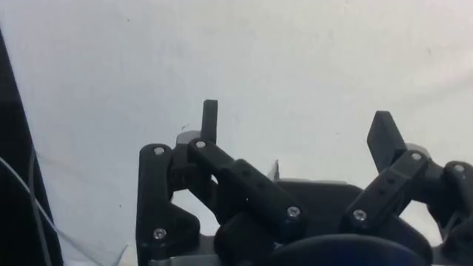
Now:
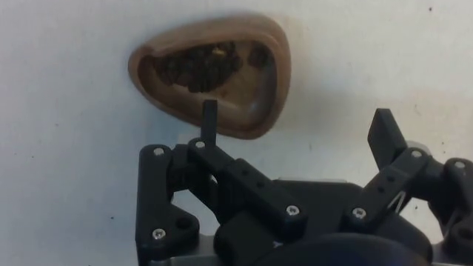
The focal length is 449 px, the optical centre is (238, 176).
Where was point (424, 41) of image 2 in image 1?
out of view
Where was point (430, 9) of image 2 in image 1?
out of view
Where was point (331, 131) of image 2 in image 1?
out of view
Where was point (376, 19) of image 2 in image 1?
out of view
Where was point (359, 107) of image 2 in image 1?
out of view
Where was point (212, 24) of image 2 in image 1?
out of view
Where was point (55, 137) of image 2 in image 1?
out of view
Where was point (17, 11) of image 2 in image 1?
out of view
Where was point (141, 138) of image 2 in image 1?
out of view
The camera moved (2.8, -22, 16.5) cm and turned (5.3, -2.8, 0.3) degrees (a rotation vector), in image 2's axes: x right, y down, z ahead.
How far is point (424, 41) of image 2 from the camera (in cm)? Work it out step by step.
Same point in image 1: out of view, so can't triangulate
Depth by eye ≈ 26.8 cm
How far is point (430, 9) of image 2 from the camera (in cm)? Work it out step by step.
Same point in image 1: out of view, so can't triangulate
Depth by eye ≈ 25.6 cm
